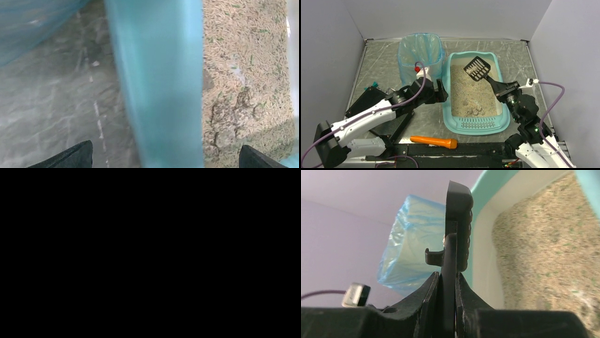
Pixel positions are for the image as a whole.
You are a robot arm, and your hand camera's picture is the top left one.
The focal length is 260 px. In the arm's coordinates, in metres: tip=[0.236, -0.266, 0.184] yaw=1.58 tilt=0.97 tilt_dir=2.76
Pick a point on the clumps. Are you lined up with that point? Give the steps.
Clumps: pixel (228, 117)
Going straight down, the gripper lands at: (102, 131)
Gap right in the picture ≈ 0.175 m
Gap up in the picture ≈ 0.017 m
Picture right, in the arm's axes = (cos(yaw), sin(yaw)) = (cos(1.58), sin(1.58)) = (-0.009, 1.000)
Picture up, in the arm's axes = (-sin(yaw), cos(yaw)) = (-1.000, -0.009)
Move = gap right * picture right + gap up * picture up = 0.175 * (-0.009, 1.000) + 0.017 * (-1.000, -0.009) = (-0.019, 0.175) m
Target = tip + move = (0.236, -0.266) + (-0.019, 0.175) = (0.217, -0.091) m
Length of the move = sqrt((-0.019)^2 + 0.175^2) = 0.176 m
Lined up (within 0.02 m)? 0.176 >= 0.02, so no
